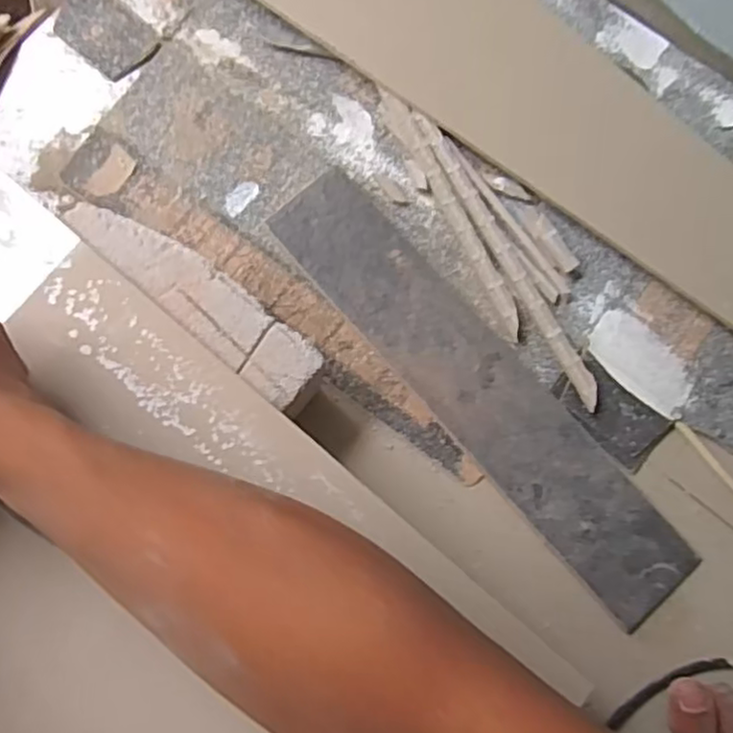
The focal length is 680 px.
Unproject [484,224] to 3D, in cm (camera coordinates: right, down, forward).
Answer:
(9.0, -10.7, 51.5)

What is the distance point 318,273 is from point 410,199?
0.309 feet

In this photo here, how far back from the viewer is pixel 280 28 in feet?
1.79

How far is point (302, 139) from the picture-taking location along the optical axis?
0.54 meters

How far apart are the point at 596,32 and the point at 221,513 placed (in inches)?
19.65

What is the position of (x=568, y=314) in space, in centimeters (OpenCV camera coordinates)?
(15.4, -4.0, 52.0)

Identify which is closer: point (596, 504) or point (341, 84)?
point (596, 504)

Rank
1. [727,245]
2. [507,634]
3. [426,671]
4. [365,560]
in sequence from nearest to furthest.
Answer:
[426,671] < [365,560] < [507,634] < [727,245]

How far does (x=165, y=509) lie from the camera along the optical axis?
10.67 inches

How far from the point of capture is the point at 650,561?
1.597 ft

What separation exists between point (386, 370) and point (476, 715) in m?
0.31

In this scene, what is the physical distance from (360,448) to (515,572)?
143 mm

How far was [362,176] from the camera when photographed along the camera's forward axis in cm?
53.2

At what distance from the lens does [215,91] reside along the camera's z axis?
1.779ft

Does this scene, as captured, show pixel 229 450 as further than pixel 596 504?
No

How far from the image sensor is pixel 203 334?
438mm

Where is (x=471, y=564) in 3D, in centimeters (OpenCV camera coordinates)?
(7.7, 14.4, 49.7)

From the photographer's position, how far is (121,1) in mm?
541

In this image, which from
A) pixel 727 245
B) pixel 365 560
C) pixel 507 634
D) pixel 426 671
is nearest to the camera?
pixel 426 671

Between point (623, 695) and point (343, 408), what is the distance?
11.02 inches

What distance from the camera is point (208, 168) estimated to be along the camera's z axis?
53.4cm

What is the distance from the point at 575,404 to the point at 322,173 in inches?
10.27

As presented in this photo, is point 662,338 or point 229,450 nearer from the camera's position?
point 229,450
